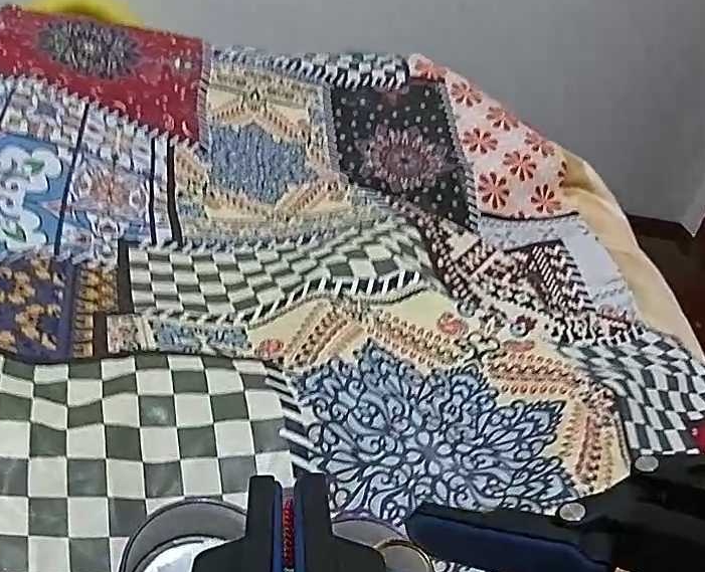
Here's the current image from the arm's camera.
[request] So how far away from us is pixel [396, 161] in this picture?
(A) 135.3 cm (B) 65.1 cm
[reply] B
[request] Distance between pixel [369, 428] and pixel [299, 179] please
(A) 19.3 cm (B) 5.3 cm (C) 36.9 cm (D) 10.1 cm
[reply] C
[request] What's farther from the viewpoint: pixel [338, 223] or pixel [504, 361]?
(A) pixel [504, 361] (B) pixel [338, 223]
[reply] B
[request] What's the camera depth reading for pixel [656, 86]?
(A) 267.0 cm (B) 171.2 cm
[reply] B
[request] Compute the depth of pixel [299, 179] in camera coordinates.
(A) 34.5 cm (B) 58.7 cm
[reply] B
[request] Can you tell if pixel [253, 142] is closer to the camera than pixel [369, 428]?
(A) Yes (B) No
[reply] B
